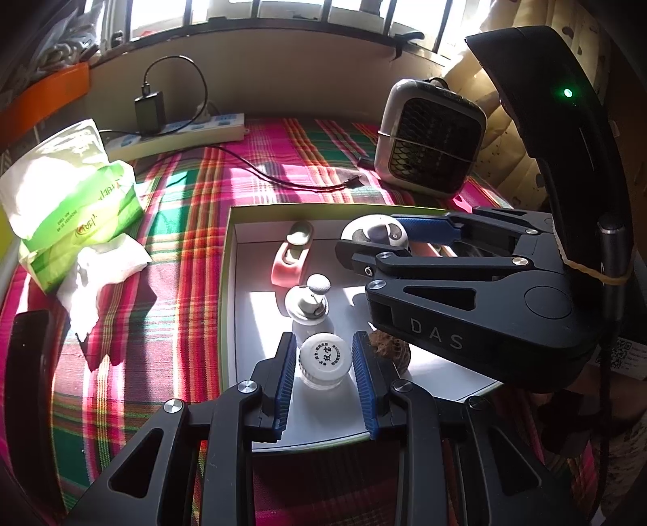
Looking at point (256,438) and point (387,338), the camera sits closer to point (256,438).
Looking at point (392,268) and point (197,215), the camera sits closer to point (392,268).
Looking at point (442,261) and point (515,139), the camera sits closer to point (442,261).
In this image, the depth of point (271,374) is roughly nine centimetres.
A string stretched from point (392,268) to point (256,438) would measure nine centimetres.
